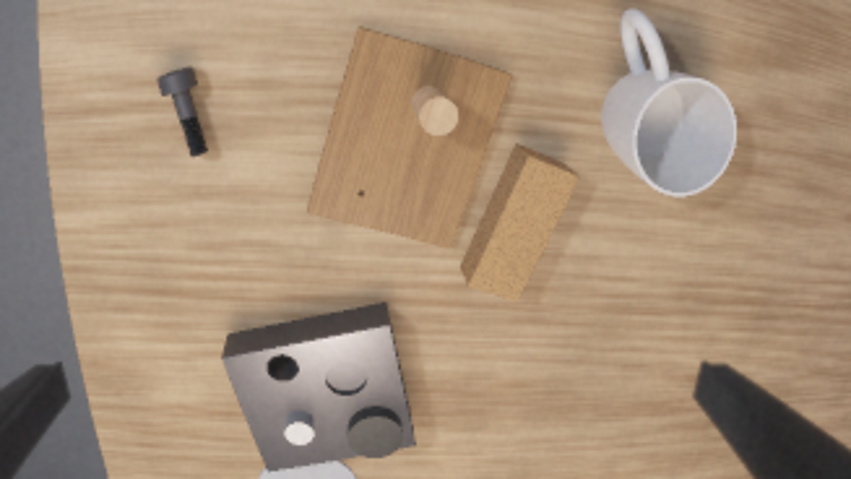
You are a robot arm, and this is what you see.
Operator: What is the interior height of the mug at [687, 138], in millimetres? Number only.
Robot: 56
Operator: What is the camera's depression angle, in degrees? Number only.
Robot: 66
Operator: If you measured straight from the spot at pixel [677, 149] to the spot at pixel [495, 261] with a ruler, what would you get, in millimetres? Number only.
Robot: 148
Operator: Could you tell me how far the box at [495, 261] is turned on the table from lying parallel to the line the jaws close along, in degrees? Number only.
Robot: 70
